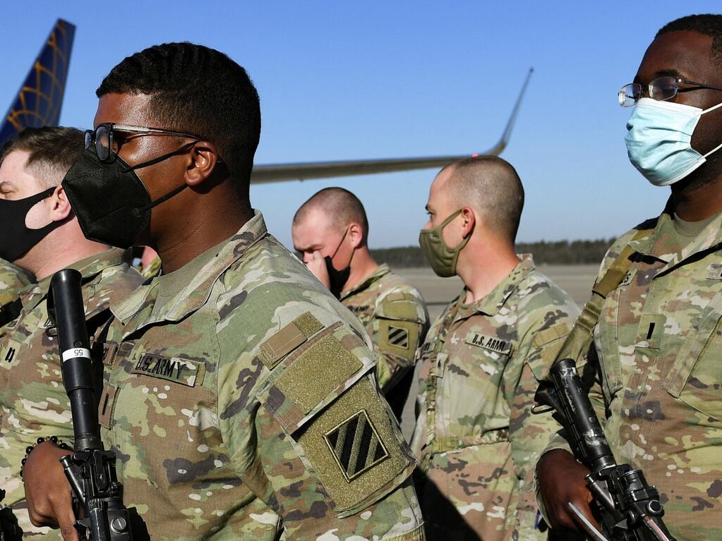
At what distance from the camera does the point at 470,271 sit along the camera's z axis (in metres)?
3.45

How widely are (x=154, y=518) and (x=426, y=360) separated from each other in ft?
6.14

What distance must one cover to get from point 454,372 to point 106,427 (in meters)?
1.56

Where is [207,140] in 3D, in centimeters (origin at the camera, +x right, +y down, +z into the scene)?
(-27, -23, 182)

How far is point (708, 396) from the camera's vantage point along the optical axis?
6.50ft

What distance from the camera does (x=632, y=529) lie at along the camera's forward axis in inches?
76.1

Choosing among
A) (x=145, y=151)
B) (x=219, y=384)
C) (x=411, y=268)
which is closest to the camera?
(x=219, y=384)

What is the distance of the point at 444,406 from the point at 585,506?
1.04 meters

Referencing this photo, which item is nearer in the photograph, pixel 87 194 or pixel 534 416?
pixel 87 194

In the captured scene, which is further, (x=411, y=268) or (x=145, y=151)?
(x=411, y=268)

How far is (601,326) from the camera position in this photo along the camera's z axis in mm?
2325

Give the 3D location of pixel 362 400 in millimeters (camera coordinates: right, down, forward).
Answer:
(2, 191, 1511)

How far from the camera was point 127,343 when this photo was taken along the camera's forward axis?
1.76m

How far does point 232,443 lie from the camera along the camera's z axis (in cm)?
155

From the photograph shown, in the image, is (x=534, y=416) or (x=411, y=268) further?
(x=411, y=268)

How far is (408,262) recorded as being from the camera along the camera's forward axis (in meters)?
66.8

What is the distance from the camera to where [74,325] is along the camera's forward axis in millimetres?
1724

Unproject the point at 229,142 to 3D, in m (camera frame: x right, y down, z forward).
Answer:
(-0.24, -0.23, 1.84)

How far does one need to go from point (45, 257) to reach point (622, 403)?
1660 millimetres

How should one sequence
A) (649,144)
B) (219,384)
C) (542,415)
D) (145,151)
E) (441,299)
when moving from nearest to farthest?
(219,384), (145,151), (649,144), (542,415), (441,299)

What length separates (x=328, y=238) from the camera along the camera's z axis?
4744 millimetres

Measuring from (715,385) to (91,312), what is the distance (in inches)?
50.1

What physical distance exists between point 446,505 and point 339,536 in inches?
61.8
